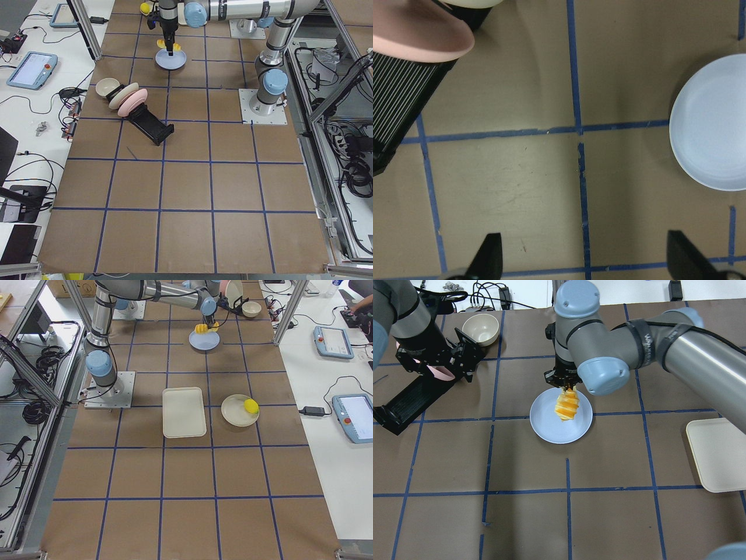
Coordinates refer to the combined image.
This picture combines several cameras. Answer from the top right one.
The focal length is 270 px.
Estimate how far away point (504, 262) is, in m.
0.45
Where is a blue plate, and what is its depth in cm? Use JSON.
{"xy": [713, 119], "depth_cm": 41.0}
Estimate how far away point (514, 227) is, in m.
0.44
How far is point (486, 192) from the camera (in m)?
0.43
